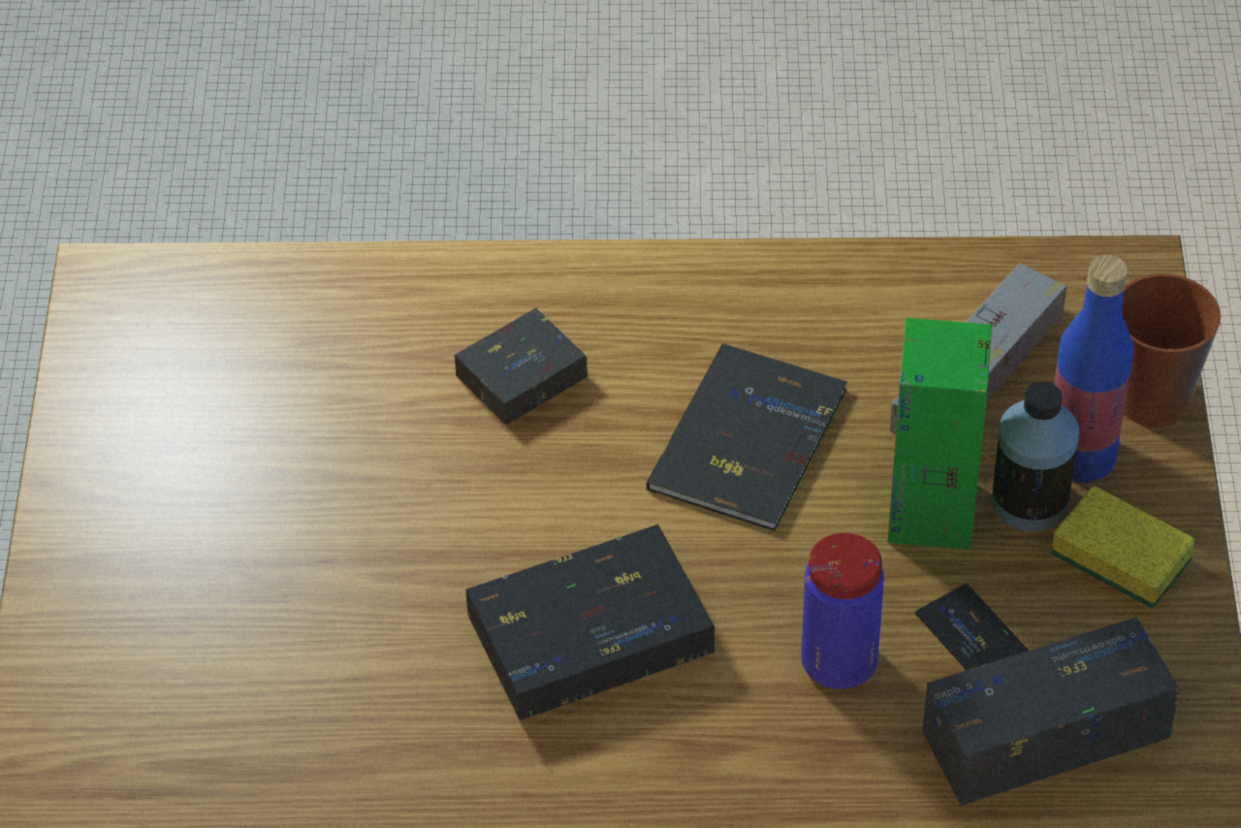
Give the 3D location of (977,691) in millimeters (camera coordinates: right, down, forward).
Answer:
(277, 215, 2498)

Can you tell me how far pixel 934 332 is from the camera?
256.5 cm

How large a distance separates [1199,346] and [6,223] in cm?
191.9

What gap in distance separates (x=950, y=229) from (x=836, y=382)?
132.6 cm

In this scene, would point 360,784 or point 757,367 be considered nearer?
point 360,784

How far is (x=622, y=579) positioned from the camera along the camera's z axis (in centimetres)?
261.5

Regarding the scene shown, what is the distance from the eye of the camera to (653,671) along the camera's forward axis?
2594 mm

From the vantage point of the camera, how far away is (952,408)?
254.3 cm

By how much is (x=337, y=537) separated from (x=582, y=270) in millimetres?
364

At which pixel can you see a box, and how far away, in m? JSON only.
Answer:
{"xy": [938, 432], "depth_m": 2.567}

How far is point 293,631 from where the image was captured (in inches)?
103.57

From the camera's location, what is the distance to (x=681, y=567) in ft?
8.60

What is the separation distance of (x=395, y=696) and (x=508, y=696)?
0.300 feet

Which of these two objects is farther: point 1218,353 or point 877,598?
point 1218,353

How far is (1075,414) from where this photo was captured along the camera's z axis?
2660 mm

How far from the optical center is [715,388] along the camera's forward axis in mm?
2782

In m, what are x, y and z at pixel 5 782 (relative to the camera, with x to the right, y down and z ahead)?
(-0.484, 0.290, 2.538)

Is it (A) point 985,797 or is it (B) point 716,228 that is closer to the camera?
(A) point 985,797
